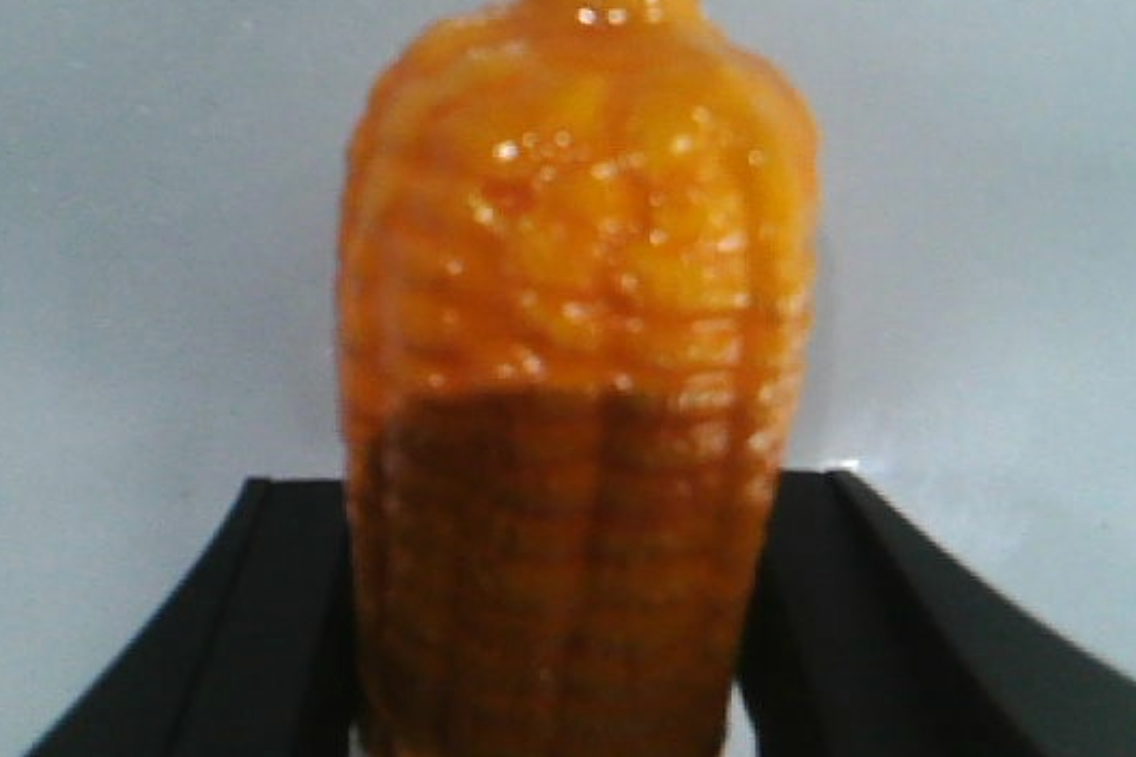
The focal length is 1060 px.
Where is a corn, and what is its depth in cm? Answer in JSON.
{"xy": [579, 196], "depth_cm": 7.5}
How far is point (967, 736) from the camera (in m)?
0.069
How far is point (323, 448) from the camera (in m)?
0.141
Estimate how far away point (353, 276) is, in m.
0.084
